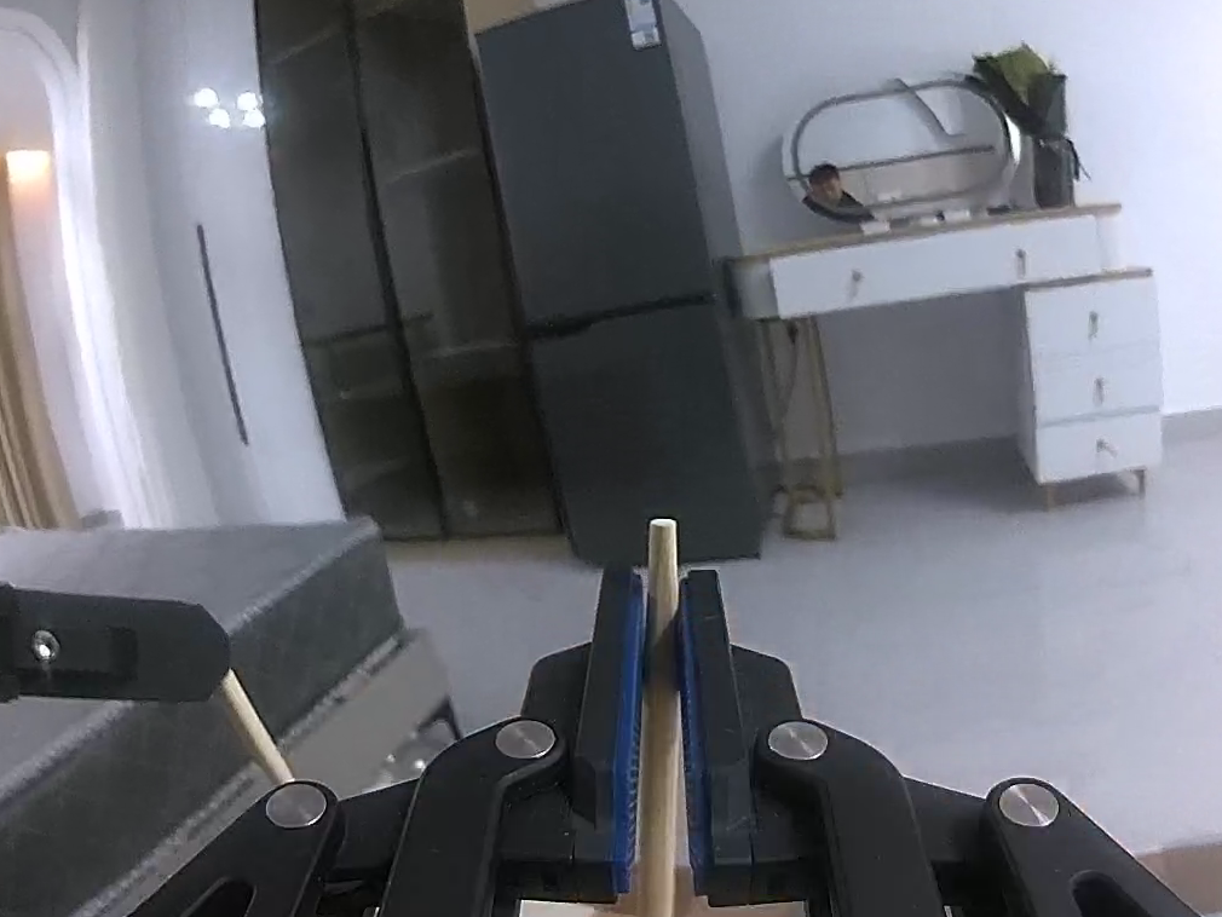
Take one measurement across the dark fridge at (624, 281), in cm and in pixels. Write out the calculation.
Physical size ≈ 50.2 cm
Edges: (519, 301), (724, 264)
Apparent size = √((724 - 519)² + (301 - 264)²) = 208 px
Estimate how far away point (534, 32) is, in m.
1.622
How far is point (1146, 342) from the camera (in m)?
1.476
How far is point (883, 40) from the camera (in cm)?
188.8
